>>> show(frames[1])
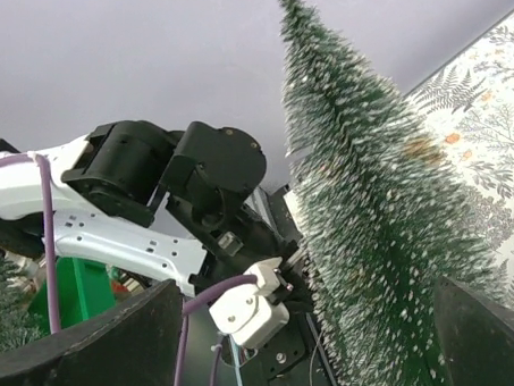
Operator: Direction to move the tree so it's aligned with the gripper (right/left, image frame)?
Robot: Left.
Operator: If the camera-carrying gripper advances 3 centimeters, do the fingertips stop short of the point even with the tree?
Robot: Yep.
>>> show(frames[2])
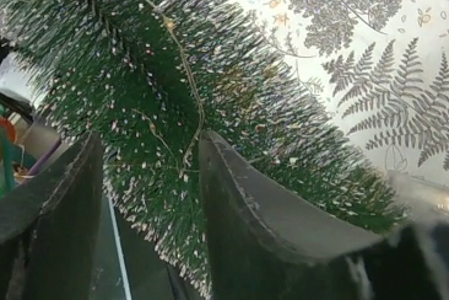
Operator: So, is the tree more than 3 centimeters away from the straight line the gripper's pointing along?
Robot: Nope.
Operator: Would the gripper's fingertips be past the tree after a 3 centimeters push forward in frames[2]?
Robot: Nope.
